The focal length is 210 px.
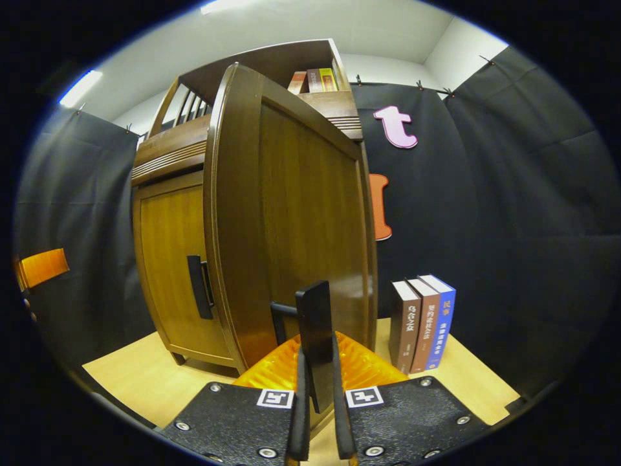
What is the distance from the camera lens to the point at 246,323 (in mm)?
138

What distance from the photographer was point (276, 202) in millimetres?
181

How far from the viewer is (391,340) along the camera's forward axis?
518mm

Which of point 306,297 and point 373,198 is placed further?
point 373,198

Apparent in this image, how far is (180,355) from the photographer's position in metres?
0.47

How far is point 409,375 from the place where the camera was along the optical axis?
0.39m

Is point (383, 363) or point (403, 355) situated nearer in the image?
point (383, 363)

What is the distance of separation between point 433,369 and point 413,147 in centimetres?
103.0

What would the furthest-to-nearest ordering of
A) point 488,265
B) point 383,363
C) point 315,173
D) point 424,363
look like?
1. point 488,265
2. point 424,363
3. point 315,173
4. point 383,363

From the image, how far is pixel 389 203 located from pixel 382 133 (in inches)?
15.83

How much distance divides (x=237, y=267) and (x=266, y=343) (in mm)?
80

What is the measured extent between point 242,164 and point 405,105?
115.5 cm

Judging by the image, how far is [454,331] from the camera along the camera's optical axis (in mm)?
803

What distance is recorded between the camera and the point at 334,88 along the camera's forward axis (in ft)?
1.63

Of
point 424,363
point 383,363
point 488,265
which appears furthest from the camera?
point 488,265

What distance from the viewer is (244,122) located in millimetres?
144

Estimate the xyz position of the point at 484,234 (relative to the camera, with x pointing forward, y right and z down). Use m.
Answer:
(0.768, 0.866, 0.002)

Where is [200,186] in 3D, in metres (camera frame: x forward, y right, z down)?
(0.389, -0.233, -0.115)

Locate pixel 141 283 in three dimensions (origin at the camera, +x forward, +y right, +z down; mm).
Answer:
(419, -470, 156)

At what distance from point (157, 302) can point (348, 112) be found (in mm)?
694

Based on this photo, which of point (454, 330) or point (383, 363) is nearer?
point (383, 363)

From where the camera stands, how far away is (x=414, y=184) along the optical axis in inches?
33.39

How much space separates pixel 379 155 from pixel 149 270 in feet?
3.33
